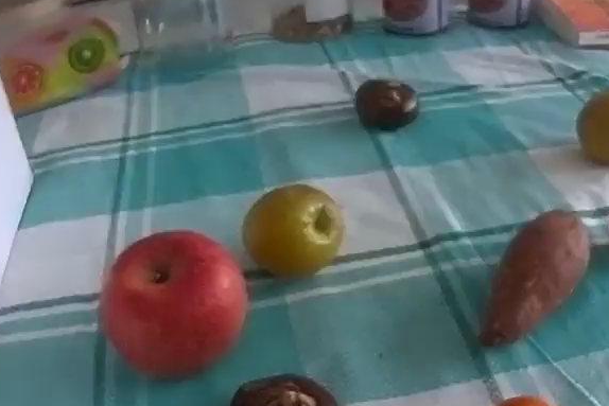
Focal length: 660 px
Looking from the camera, on which side of the sweet potato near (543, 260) would you fail to find the red apple, left or right?
Answer: Right.
Would the sweet potato get closer to the centre if the camera's view shifted right?
Answer: Yes.
If the red apple slid sideways at a constant speed, which way, left or right, would get it out of the photo later?
Answer: Right.
